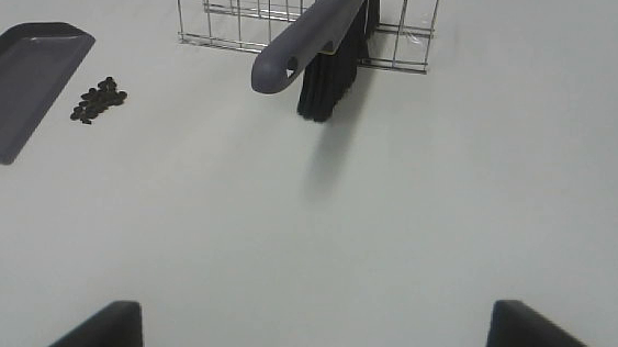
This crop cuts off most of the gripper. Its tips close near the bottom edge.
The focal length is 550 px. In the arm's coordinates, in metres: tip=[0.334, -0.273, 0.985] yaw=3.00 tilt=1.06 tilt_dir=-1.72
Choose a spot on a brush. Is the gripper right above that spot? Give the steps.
Brush: at (315, 29)
Going straight down, the gripper lands: below the picture
Gap right in the picture ≈ 0.011 m
Gap up in the picture ≈ 0.350 m
Picture right, in the arm's axes = (cos(yaw), sin(yaw)) = (cos(3.00), sin(3.00)) = (-0.990, 0.141)
Picture up, in the arm's axes = (-sin(yaw), cos(yaw)) = (-0.141, -0.990)
Move = gap right × picture right + gap up × picture up = 0.011 × (-0.990, 0.141) + 0.350 × (-0.141, -0.990) = (-0.060, -0.345) m
Goal = tip + move = (0.334, -0.273) + (-0.060, -0.345) = (0.274, -0.618) m
Length of the move = √((-0.060)² + (-0.345)²) = 0.350 m
Lined up (within 0.02 m)? 0.350 ≥ 0.02, so no
